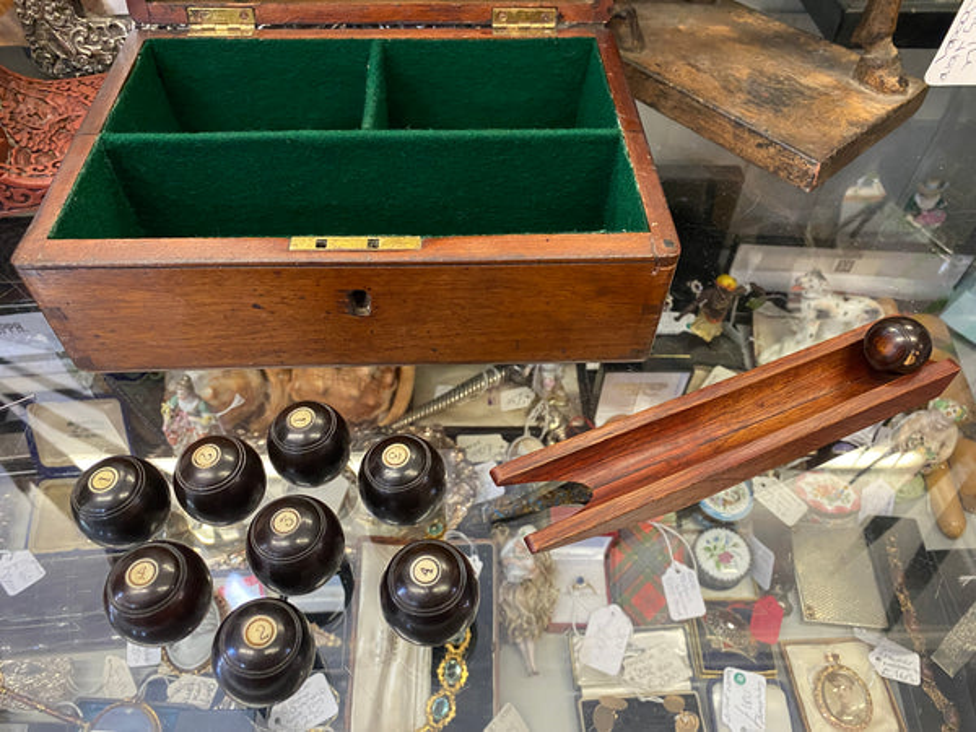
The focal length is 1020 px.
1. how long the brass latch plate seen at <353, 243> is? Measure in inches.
~2 in
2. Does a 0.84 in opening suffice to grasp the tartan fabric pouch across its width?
no
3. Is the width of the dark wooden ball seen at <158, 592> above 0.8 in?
yes
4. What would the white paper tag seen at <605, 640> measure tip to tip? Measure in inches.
~1 in
